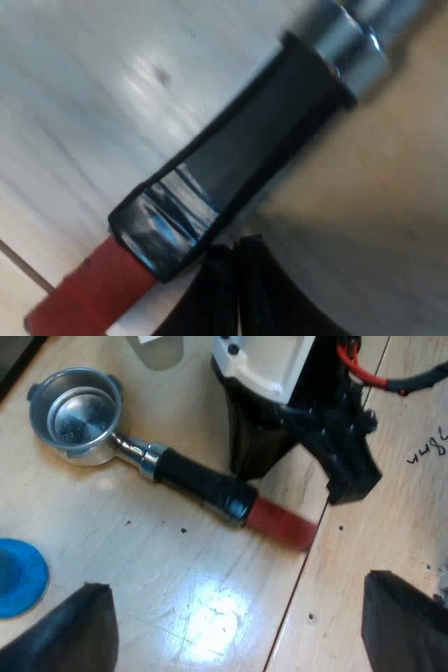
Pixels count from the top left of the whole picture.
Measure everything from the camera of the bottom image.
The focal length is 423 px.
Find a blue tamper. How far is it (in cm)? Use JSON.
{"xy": [17, 577], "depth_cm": 25.6}
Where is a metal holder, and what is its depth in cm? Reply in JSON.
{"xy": [75, 414], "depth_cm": 29.8}
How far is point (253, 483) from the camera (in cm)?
31.8
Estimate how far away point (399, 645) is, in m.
0.098
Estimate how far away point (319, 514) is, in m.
0.317
